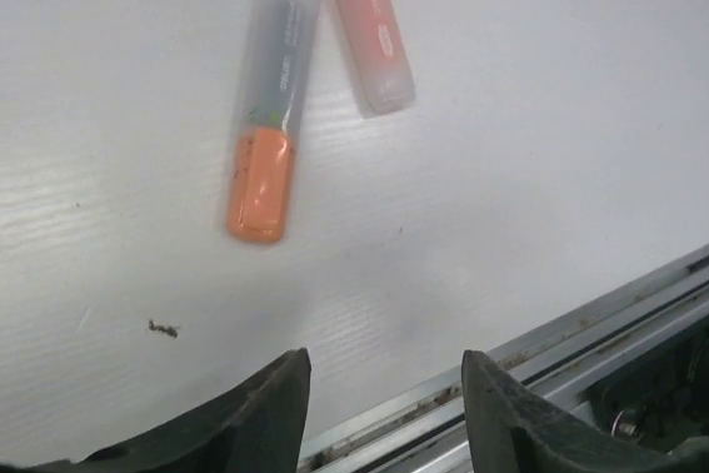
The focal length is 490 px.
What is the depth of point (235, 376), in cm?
21.1
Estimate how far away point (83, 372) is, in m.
0.186
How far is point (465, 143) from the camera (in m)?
0.252
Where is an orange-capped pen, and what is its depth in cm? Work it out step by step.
Location: (265, 150)
Endpoints: (249, 115), (299, 123)
Apparent size = sqrt((299 - 249)^2 + (123 - 115)^2) = 51 px
True size ≈ 2.0 cm
Distance from the camera = focal length * true size / apparent size = 490 * 2.0 / 51 = 19.2 cm
